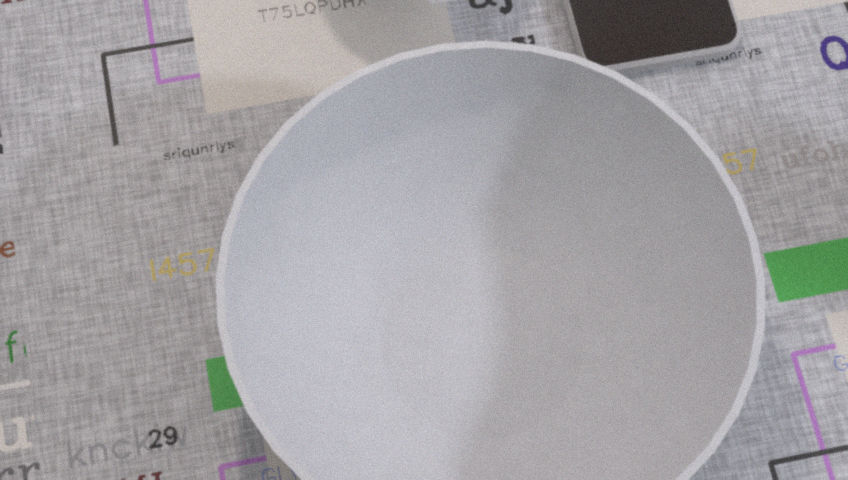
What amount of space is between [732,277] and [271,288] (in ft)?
0.560

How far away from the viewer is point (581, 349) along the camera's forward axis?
2.023 ft

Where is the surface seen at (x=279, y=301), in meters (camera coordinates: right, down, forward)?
(-0.054, 0.023, 0.595)

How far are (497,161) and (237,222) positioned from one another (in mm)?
117

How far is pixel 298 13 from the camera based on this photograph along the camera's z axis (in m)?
0.679

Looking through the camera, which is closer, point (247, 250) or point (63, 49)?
point (247, 250)

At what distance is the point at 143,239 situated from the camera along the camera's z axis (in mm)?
637

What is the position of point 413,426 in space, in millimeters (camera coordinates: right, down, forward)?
(-4, 71, 602)

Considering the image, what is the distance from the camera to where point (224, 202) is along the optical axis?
64.3 centimetres

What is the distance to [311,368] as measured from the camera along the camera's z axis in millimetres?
597

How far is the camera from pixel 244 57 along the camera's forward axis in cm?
67.0

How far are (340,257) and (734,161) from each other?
17.0cm

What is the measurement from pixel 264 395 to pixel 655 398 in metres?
0.147

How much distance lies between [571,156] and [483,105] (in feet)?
0.132

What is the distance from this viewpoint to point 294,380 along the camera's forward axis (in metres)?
0.586

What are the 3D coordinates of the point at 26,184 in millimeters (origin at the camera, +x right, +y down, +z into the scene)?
(-162, -23, 645)

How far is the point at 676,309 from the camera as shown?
60.1 cm

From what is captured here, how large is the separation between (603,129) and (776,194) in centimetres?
8.8

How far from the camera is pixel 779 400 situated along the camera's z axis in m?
0.614

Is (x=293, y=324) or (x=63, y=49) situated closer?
(x=293, y=324)

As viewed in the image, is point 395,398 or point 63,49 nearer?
point 395,398
